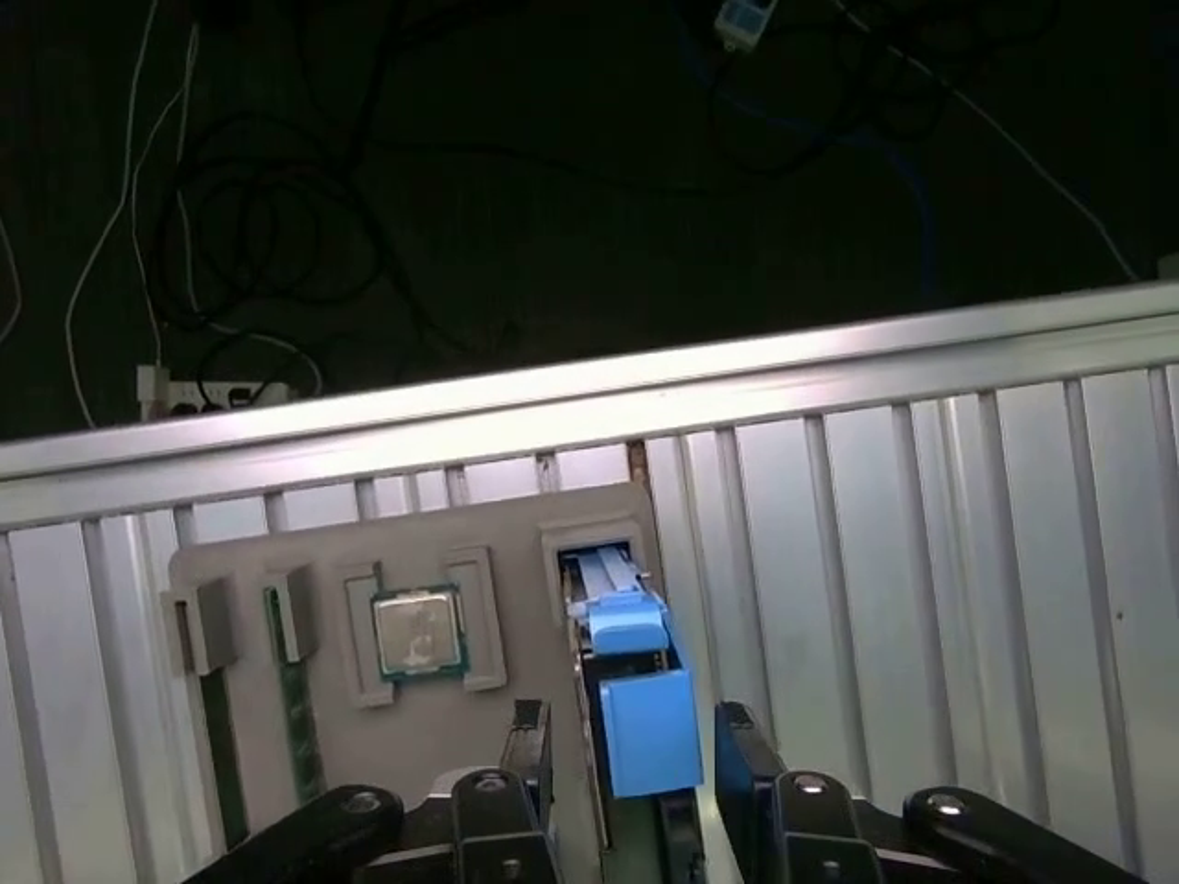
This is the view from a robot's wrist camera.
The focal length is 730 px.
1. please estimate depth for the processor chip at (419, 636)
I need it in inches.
11.7 inches.
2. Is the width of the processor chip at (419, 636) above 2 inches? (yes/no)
No.
